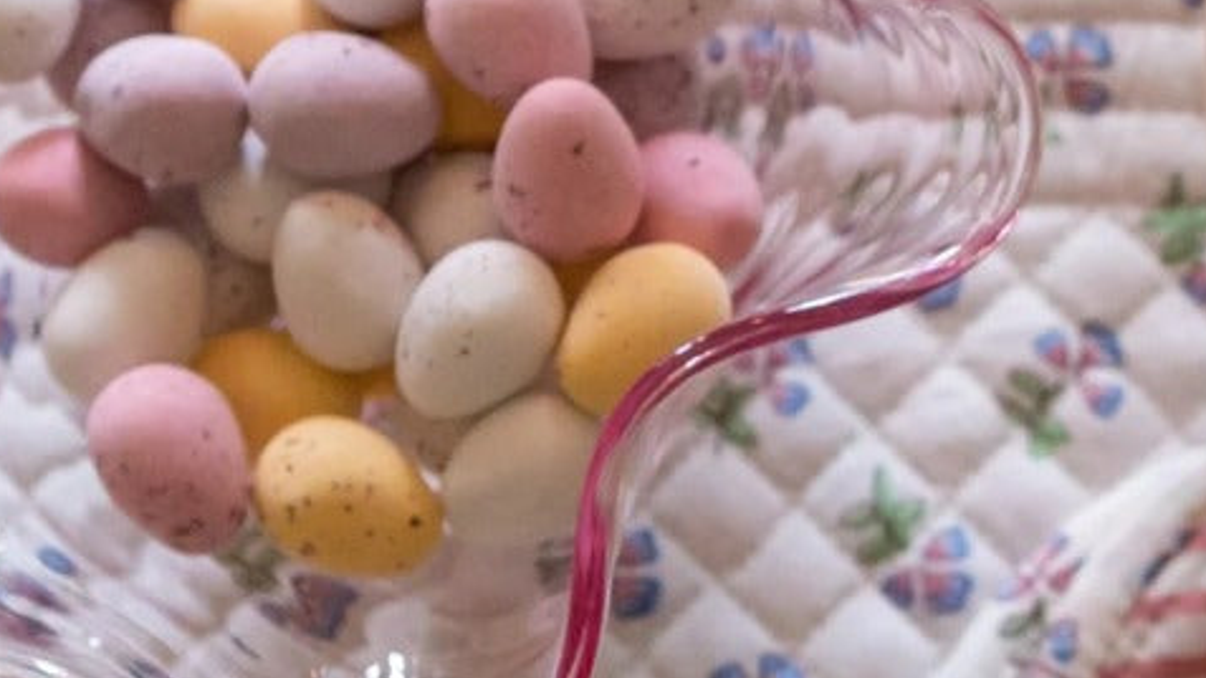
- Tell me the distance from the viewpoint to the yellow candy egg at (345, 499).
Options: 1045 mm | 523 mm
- 523 mm
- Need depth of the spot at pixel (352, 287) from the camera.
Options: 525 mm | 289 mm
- 525 mm
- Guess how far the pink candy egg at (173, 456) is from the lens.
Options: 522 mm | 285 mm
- 522 mm
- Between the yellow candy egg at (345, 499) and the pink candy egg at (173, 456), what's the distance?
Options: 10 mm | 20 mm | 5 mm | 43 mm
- 20 mm
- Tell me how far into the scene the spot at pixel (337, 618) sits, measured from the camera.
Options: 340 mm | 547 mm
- 547 mm
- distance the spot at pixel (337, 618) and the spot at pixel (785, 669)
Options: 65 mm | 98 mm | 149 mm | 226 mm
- 65 mm
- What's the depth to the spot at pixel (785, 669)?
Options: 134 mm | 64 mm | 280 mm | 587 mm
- 587 mm
